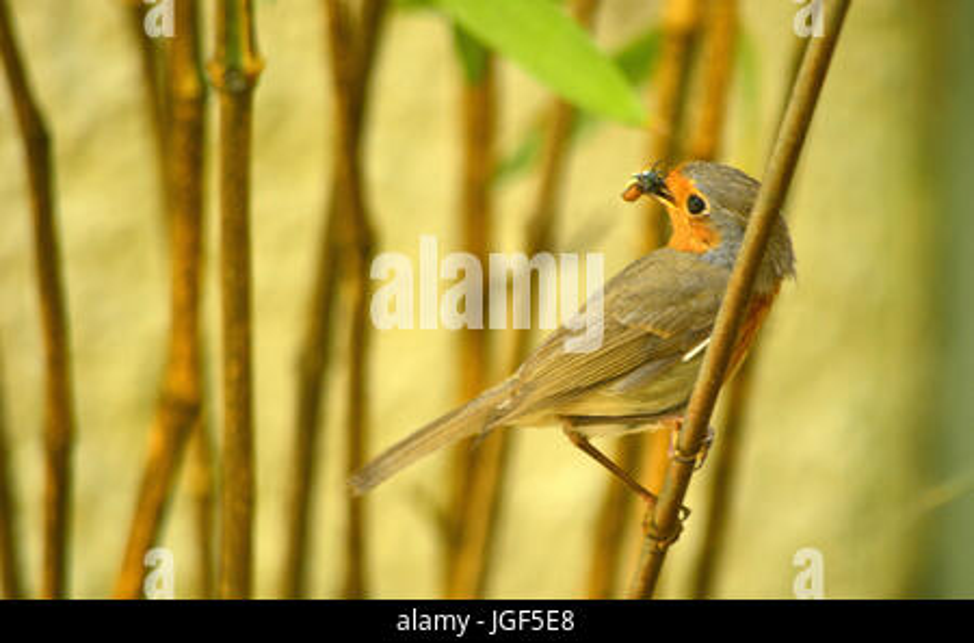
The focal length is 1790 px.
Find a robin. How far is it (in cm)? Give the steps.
Position in the image: (633, 330)
Endpoints: (356, 490), (780, 217)
Size in pixels = √((780 - 356)² + (490 - 217)²) = 504 px
Actual size ≈ 14.0 cm
Distance = focal length · actual size / size in pixels = 1790 · 14.0 / 504 = 49.7 cm
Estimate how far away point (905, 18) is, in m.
0.685
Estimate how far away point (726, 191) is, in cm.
45.5
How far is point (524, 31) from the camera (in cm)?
50.2
